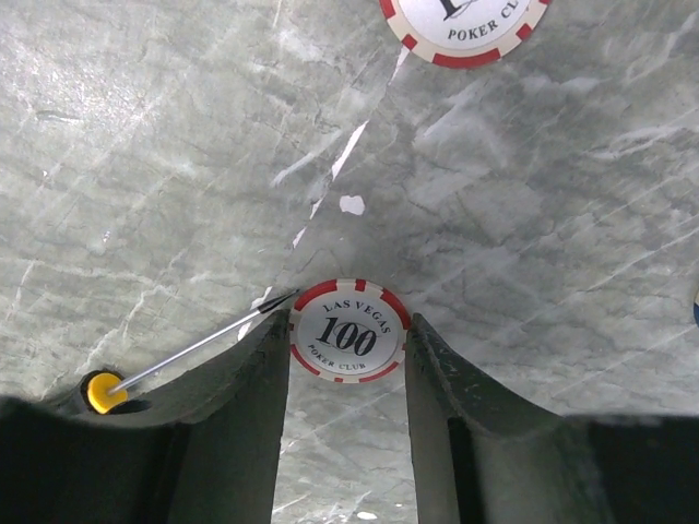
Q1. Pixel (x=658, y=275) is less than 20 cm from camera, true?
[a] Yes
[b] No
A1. [a]

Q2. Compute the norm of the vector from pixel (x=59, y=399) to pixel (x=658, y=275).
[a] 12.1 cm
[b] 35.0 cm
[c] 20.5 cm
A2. [c]

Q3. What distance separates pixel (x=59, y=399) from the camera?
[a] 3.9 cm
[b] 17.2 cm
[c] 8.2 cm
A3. [b]

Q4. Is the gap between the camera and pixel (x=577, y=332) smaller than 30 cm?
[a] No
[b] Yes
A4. [b]

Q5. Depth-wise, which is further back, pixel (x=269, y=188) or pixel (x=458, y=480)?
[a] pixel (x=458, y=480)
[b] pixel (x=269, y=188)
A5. [b]

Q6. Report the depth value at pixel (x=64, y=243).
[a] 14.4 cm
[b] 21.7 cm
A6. [a]

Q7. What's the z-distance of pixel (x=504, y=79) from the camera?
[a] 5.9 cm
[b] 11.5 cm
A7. [b]

